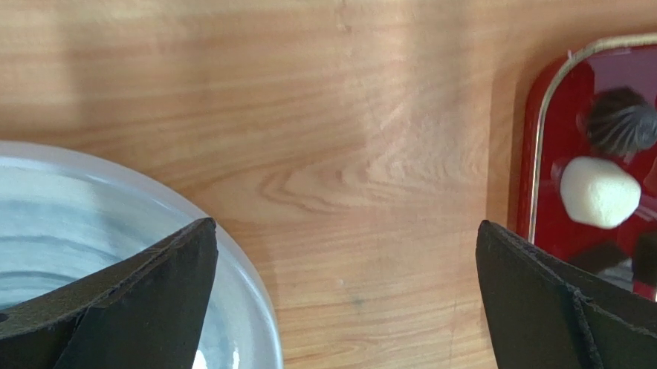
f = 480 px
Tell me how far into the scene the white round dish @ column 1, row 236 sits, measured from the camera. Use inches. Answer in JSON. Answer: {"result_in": 6.4}
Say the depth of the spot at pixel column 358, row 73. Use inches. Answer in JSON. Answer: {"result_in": 7.1}
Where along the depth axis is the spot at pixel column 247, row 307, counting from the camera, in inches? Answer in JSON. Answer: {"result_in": 7.3}
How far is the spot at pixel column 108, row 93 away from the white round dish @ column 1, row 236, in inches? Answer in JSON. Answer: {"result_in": 2.3}
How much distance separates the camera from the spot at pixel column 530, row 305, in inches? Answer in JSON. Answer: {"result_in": 4.1}
